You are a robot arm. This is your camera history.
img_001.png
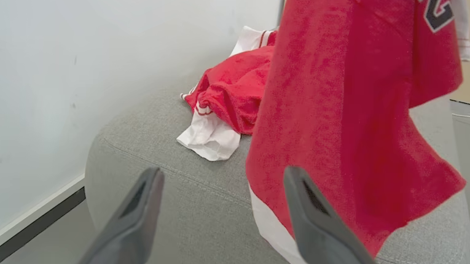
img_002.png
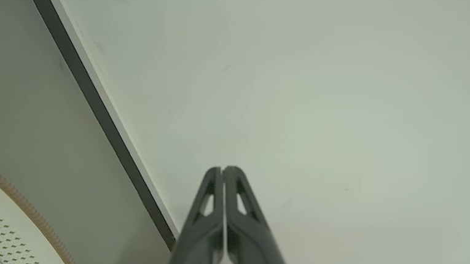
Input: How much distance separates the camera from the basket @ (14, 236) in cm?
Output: 39.4 cm.
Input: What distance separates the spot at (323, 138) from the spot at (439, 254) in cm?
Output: 54.9 cm.
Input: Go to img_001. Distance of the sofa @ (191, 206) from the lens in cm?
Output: 38.0 cm.
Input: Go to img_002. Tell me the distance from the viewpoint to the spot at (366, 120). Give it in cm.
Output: 73.0 cm.
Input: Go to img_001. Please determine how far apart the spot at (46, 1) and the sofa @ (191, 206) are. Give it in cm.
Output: 48.3 cm.
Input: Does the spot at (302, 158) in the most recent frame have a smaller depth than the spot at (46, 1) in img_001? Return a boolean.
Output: False
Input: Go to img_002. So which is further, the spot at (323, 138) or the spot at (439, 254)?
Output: The spot at (439, 254).
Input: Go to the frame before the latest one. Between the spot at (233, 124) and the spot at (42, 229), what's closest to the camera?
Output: The spot at (233, 124).
